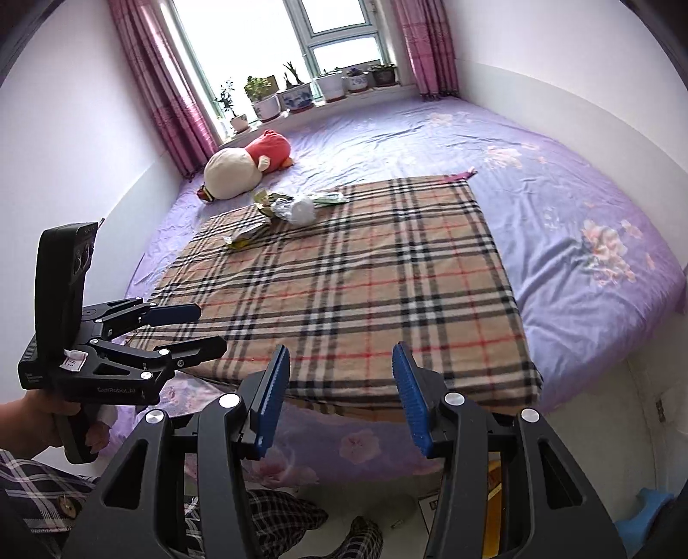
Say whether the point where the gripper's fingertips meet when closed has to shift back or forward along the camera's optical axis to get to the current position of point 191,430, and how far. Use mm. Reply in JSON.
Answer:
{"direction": "back", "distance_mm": 65}

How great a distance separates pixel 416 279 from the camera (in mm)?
273

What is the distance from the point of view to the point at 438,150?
1021mm

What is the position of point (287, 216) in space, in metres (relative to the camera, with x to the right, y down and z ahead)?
(-0.092, -0.108, 0.414)

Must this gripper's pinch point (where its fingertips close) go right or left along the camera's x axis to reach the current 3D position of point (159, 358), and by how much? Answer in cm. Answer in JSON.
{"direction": "left", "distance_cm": 11.6}

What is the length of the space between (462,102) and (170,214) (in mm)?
2020

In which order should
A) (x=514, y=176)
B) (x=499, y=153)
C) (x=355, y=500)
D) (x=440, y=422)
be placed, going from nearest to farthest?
1. (x=440, y=422)
2. (x=355, y=500)
3. (x=514, y=176)
4. (x=499, y=153)

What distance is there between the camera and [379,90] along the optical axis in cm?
150.9

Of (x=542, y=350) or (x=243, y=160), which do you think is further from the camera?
(x=243, y=160)

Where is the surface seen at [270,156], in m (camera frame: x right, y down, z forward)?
(-0.369, -0.635, 1.190)

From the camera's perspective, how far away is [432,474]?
0.655 metres

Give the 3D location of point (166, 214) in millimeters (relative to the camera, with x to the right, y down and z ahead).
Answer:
(-1103, -425, 1344)

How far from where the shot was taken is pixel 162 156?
1332 mm

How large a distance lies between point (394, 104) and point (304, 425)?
192.2 centimetres

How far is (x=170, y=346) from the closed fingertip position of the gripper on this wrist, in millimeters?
119

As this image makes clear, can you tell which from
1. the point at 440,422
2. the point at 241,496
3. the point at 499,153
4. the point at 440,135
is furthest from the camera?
the point at 440,135

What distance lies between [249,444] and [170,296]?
16.64 inches

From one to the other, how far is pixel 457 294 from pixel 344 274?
130mm

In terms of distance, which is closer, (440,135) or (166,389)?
(166,389)

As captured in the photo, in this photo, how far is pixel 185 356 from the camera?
0.148 metres

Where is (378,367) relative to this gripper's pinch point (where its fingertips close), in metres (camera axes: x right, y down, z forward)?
(0.029, 0.036, 0.087)

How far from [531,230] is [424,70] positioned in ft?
4.837

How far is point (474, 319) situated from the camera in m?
0.221

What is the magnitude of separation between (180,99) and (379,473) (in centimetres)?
209.7

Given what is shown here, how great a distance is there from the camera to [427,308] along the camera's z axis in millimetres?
245

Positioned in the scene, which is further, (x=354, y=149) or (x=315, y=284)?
(x=354, y=149)

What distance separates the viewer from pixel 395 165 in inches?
39.42
